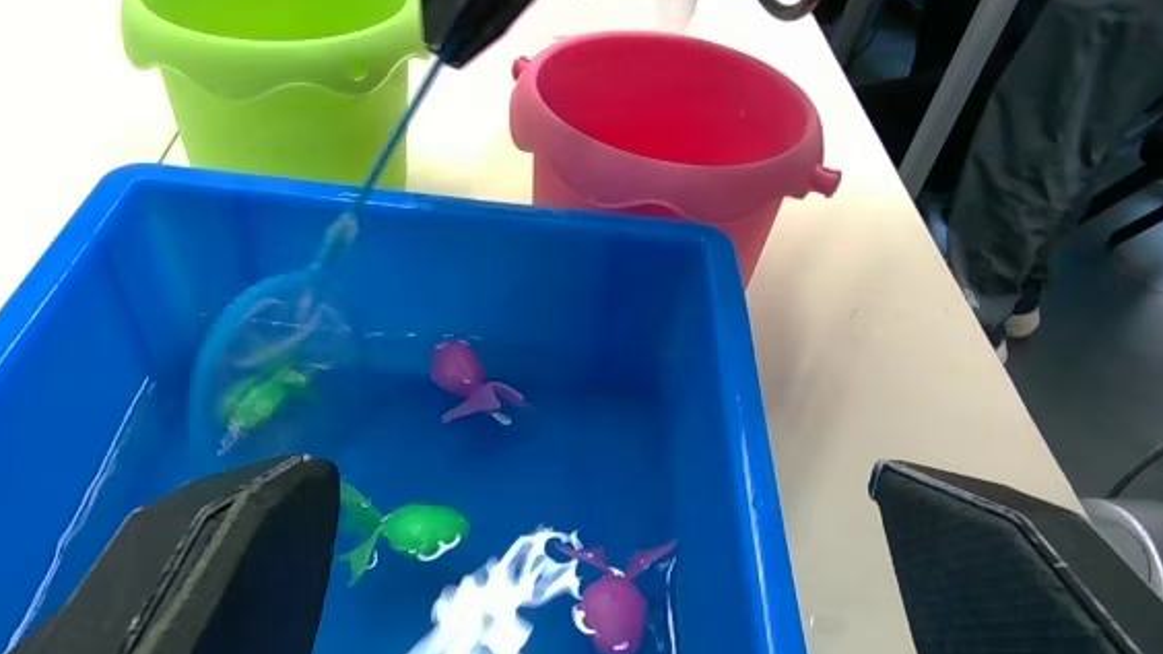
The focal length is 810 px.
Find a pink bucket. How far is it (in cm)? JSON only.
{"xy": [648, 124], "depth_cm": 33.0}
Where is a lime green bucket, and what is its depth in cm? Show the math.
Pixel: (322, 77)
Endpoints: (133, 62), (403, 62)
Size in pixels = 403 − 133 = 270 px
Real size ≈ 9.0 cm
Distance from the camera = focal length × real size / size in pixels = 810 × 9.0 / 270 = 27.0 cm
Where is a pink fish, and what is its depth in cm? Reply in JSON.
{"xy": [454, 368], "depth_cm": 25.3}
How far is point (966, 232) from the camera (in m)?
1.260
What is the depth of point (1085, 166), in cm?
108.1
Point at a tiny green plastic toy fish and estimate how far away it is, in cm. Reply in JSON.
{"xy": [417, 531], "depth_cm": 20.3}
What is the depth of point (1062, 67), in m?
1.018
